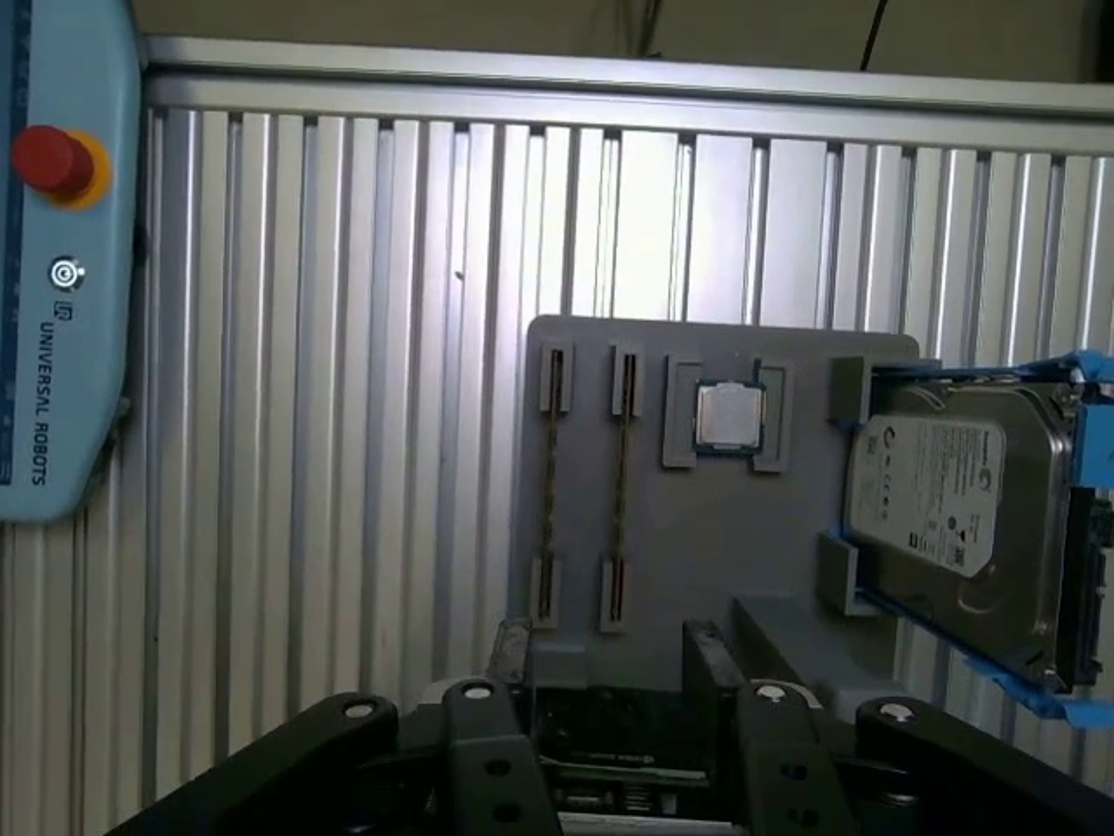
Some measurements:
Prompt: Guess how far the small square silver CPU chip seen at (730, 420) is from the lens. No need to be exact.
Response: 35 cm

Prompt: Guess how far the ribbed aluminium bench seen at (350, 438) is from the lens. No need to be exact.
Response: 37 cm

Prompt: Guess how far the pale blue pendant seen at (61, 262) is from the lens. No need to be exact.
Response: 32 cm

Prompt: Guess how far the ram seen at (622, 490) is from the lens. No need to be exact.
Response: 36 cm

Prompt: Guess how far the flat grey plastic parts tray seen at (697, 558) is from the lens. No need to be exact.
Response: 36 cm

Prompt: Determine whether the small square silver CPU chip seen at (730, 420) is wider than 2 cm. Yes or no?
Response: yes

